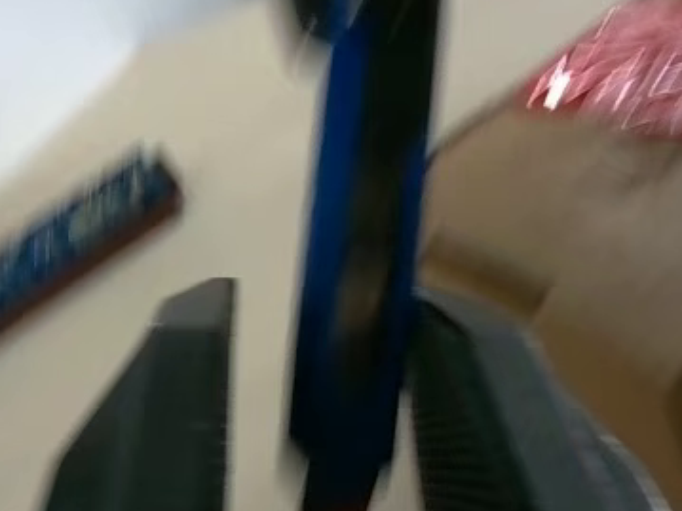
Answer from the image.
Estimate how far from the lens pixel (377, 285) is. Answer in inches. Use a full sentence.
From the viewpoint of this photo, pixel (377, 285) is 3.5 inches away.

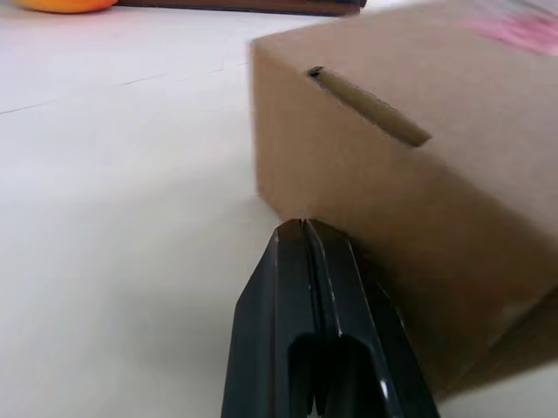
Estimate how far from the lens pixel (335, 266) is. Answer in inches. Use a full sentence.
From the viewpoint of this photo, pixel (335, 266) is 2.7 inches away.

